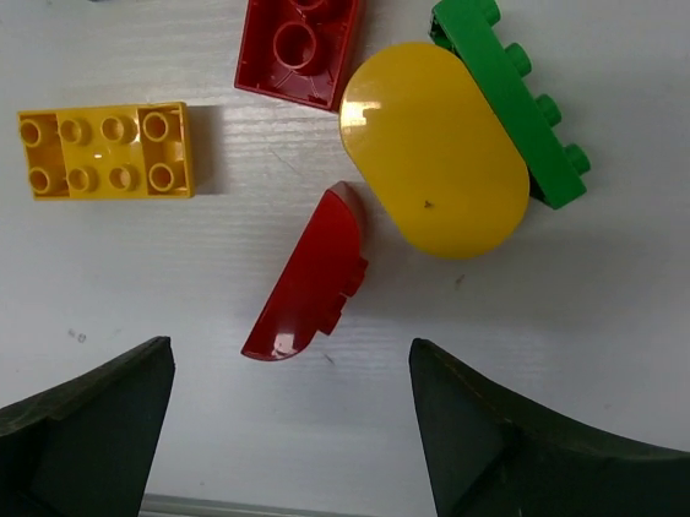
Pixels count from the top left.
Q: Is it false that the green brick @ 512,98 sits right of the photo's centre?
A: no
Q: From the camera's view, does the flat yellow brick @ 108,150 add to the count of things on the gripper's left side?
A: yes
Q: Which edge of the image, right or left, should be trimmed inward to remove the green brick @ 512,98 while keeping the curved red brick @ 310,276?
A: right
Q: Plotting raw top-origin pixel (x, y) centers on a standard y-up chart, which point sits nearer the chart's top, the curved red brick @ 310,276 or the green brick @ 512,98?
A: the curved red brick
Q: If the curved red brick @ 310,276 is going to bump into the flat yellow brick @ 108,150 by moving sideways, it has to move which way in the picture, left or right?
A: left
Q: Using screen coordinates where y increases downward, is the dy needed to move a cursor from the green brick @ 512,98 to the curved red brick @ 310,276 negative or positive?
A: positive
